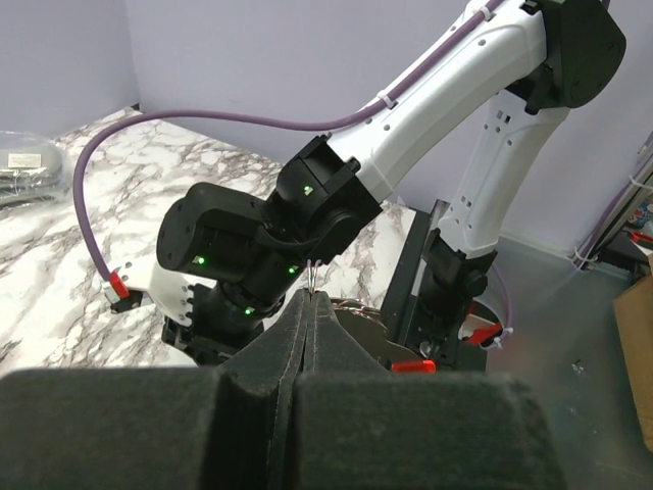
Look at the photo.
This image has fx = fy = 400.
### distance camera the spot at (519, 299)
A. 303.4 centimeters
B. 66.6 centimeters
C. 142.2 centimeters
B

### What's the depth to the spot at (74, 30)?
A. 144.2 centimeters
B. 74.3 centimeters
B

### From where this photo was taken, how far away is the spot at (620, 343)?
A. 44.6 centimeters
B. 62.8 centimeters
B

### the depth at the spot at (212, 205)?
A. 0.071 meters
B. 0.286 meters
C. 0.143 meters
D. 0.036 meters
B

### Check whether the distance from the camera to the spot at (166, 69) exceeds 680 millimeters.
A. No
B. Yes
B

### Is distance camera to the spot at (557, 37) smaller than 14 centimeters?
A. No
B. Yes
A

